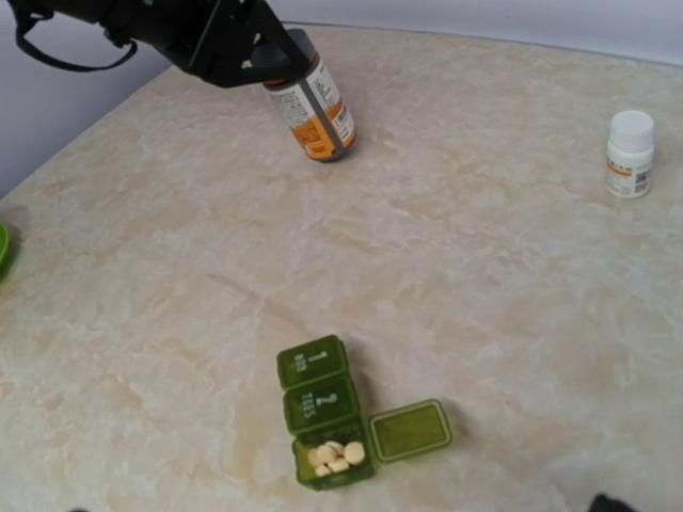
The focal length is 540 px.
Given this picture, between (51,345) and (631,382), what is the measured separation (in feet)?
1.42

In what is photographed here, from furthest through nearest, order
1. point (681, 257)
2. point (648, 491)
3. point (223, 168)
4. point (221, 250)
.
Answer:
point (223, 168) → point (221, 250) → point (681, 257) → point (648, 491)

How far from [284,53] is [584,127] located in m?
0.26

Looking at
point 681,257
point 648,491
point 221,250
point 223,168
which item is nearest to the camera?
point 648,491

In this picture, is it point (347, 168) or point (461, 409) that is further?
point (347, 168)

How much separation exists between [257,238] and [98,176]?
0.28 metres

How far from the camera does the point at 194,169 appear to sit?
55.5 centimetres

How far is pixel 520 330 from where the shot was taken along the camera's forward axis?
32.1cm

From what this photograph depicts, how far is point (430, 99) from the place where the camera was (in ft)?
1.72

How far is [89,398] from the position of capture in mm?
376

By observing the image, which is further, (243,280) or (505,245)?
(243,280)

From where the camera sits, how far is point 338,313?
0.37m

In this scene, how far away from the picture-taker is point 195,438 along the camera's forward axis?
33.0 centimetres

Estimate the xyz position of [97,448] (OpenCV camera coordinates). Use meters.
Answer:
(-0.163, 0.131, 0.343)

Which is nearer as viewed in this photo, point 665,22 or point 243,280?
point 243,280

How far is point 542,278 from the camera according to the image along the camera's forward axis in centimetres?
34.3

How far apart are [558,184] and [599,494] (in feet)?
0.78

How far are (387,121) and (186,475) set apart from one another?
363mm

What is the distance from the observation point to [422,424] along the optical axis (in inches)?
10.98

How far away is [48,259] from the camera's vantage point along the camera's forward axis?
518mm

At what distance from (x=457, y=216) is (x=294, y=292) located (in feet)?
0.44

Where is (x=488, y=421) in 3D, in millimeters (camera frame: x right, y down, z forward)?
(84, 91, 287)

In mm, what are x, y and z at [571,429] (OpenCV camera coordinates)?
(126, 92, 270)
